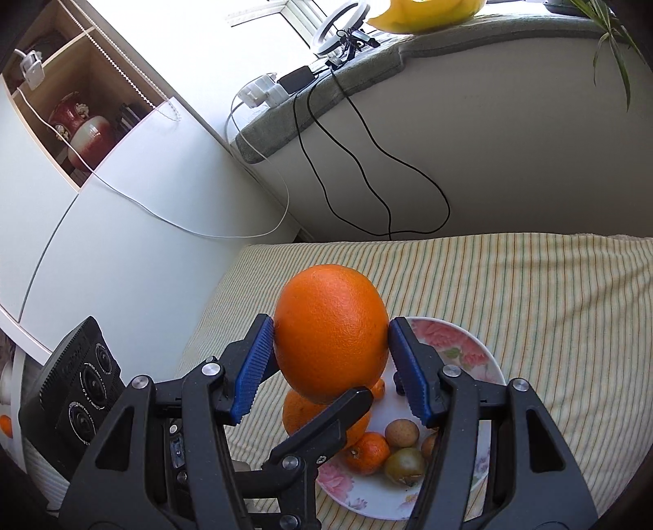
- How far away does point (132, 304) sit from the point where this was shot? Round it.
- 38 cm
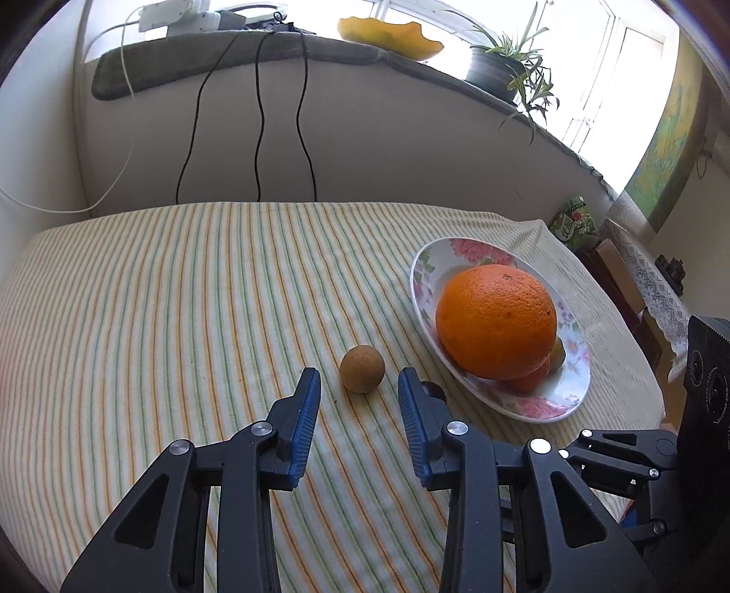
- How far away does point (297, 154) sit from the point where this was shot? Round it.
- 37 cm
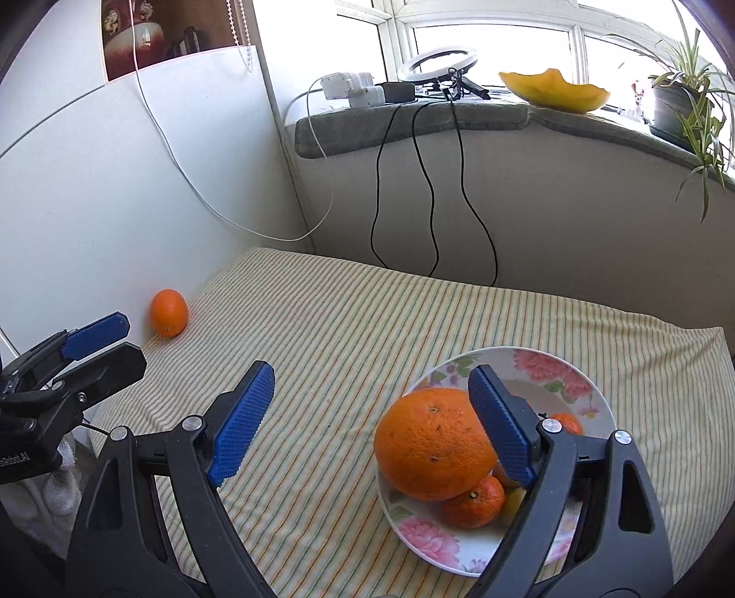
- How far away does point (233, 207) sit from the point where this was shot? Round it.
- 45 cm
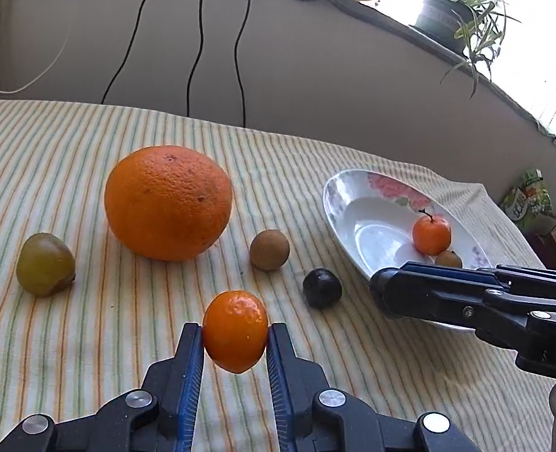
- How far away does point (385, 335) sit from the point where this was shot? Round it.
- 21 cm
